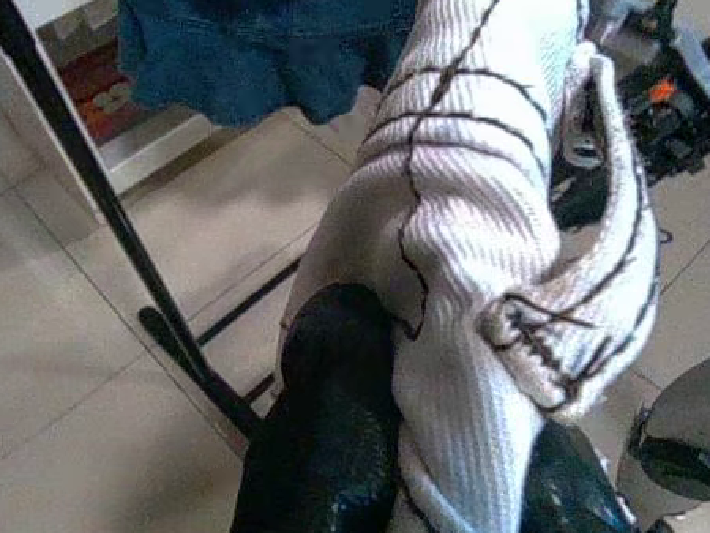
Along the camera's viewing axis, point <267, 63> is 29.1 in out.
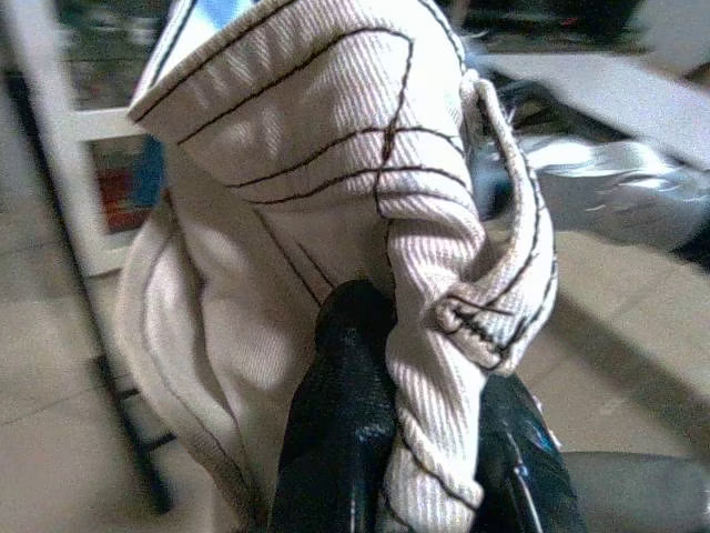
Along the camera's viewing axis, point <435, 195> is 2.5 in out.
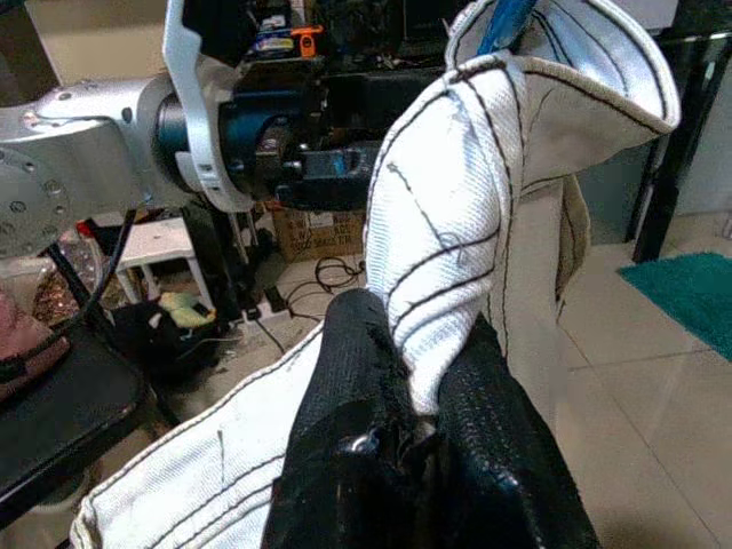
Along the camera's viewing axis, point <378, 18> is 39.5 in out.
